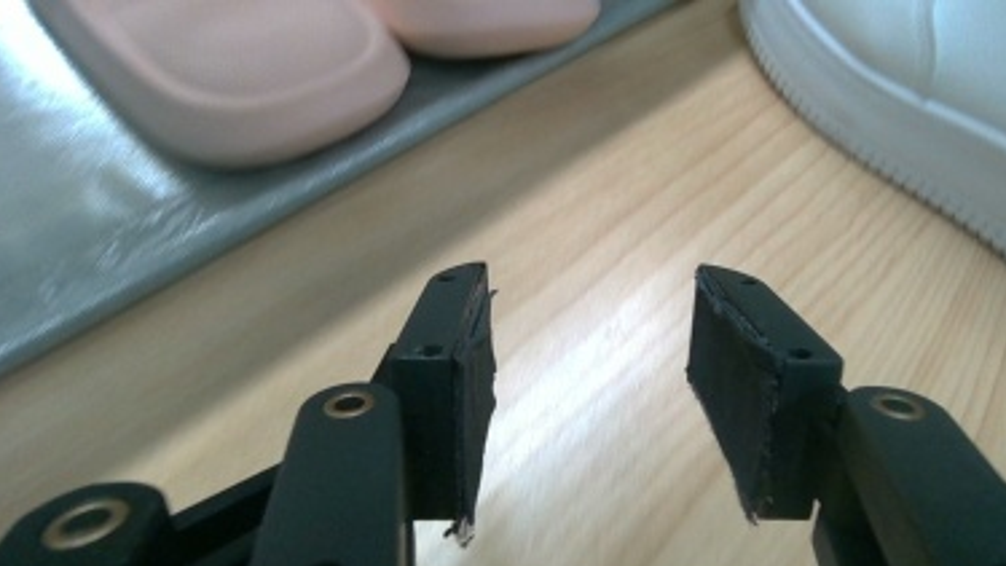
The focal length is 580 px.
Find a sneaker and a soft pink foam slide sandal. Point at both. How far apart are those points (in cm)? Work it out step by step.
Sneaker: at (964, 92), depth ~ 19.0 cm
Soft pink foam slide sandal: at (446, 28), depth ~ 20.0 cm
Offset across the image ~ 17.4 cm
Depth offset = 20.0 - 19.0 = 1.0 cm
Straight-line distance = sqrt(offset across the image**2 + depth offset**2) = sqrt(17.4**2 + 1.0**2) = 17.4 cm
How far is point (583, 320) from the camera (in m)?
0.175
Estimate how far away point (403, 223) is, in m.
0.190
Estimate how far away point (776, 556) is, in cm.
14.2
